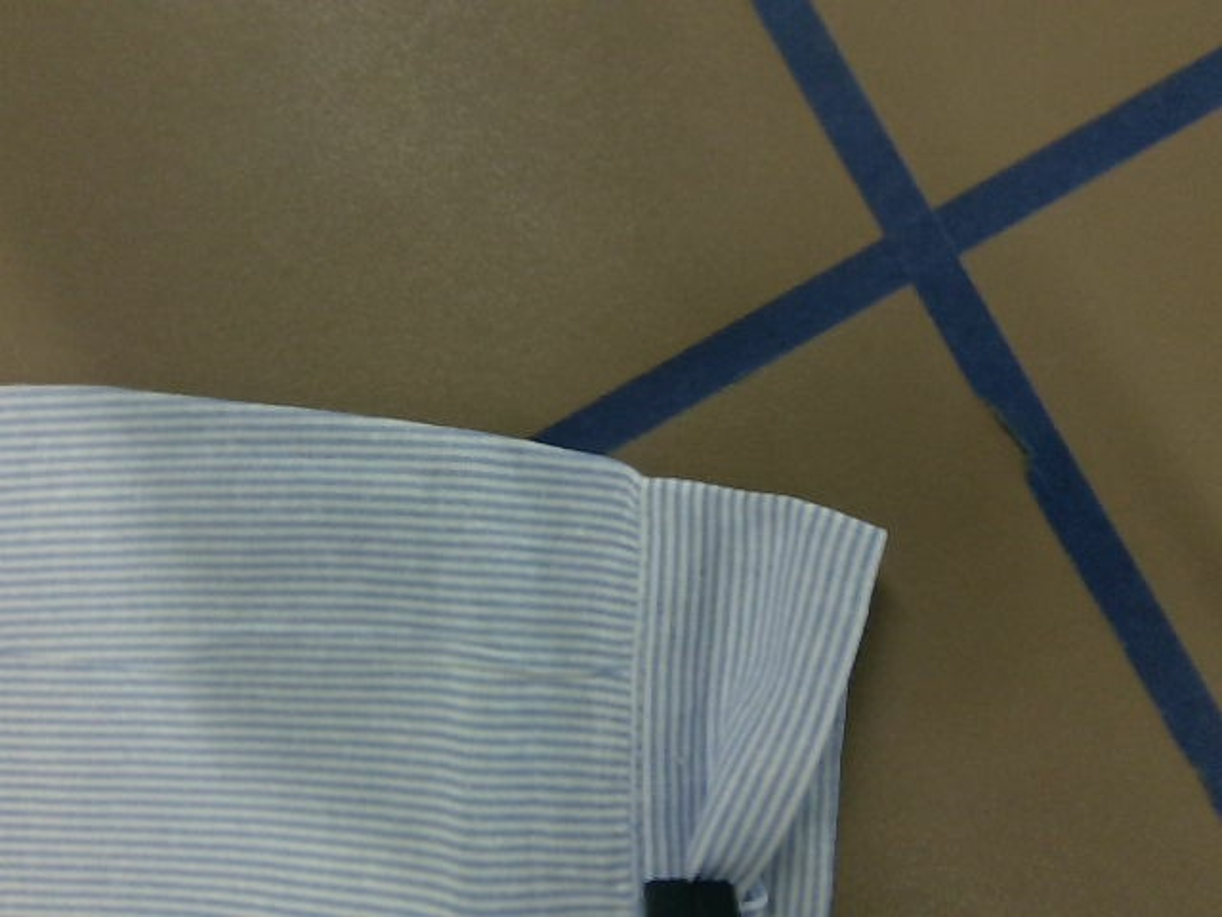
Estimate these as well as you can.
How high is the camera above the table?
The camera is at 6.5 inches.

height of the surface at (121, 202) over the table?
Its height is 0.0 inches.

